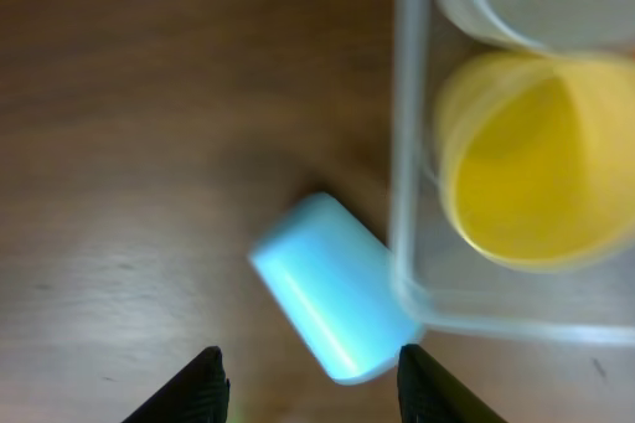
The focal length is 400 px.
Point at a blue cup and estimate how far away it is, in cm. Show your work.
Position in the image: (319, 258)
Opposite edges: (292, 321), (389, 254)
Apparent span = √((389 - 292)² + (321 - 254)²) = 118 px
True span ≈ 6.3 cm
Depth = focal length · true span / apparent span = 400 · 6.3 / 118 = 21.4 cm
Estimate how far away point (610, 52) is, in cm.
19.5
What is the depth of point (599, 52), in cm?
19.5
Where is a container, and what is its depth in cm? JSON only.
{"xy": [630, 299], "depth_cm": 25.3}
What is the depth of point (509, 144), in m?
0.215
